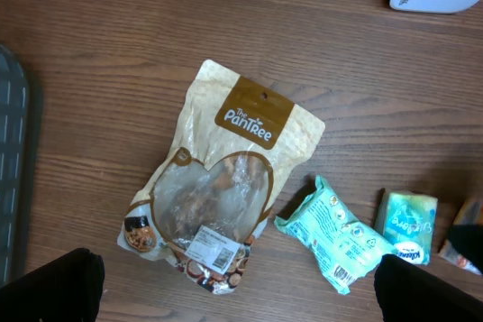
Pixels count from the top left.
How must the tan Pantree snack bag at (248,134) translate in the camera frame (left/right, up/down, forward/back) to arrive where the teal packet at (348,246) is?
right 4.2 inches, down 4.7 inches and forward 0.2 inches
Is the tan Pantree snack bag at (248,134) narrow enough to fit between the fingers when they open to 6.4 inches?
yes
